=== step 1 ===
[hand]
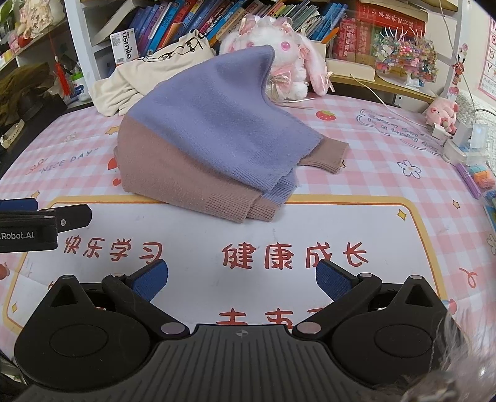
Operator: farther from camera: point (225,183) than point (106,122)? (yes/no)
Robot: No.
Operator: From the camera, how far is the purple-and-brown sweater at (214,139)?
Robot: About 245 millimetres from the camera.
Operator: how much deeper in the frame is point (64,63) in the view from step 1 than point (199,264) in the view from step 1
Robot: It's 342 millimetres deeper.
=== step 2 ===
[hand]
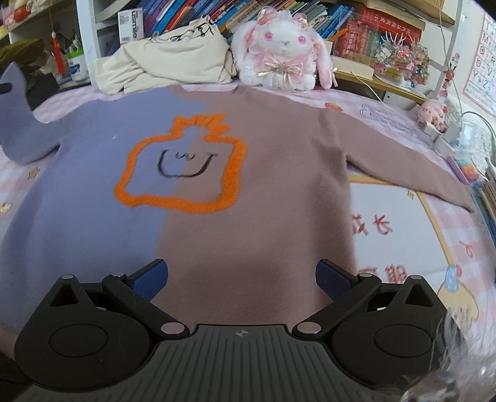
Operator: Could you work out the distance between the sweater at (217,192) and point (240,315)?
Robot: I get 119 millimetres.
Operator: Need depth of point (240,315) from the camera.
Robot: That's 152 millimetres.
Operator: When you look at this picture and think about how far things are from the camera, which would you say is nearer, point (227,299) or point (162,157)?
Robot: That would be point (227,299).
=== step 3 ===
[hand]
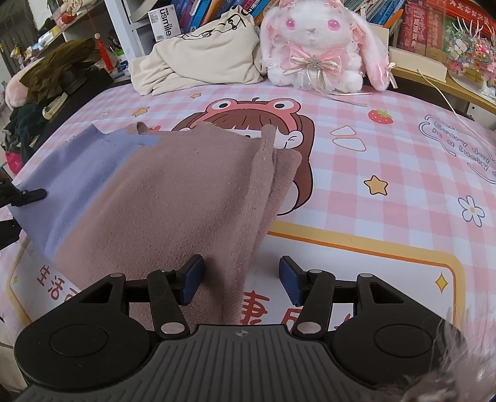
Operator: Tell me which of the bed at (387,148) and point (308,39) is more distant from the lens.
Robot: The more distant is point (308,39).
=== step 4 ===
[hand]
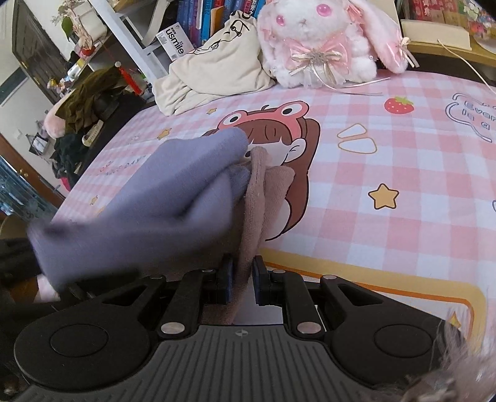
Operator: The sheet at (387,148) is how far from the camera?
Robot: About 178 millimetres from the camera.
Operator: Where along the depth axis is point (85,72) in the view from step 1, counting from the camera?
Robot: It's about 430 millimetres away.
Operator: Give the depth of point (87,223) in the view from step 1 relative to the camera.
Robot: I'd say 158 millimetres.
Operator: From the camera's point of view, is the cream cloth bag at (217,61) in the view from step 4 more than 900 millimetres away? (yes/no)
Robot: No.
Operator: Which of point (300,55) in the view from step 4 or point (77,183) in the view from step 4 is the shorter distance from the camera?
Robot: Going with point (300,55) in the view from step 4.
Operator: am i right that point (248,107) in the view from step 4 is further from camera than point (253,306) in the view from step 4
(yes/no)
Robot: Yes.
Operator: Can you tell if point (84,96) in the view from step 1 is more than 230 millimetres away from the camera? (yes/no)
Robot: Yes.
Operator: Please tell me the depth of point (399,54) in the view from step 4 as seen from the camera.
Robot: It's about 195 millimetres away.
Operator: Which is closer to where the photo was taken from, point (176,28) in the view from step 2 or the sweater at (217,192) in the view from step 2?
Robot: The sweater at (217,192) in the view from step 2 is closer.
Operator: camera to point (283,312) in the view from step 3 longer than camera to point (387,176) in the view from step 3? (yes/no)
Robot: No.
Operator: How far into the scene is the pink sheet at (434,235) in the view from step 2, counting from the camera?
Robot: 210 millimetres from the camera.
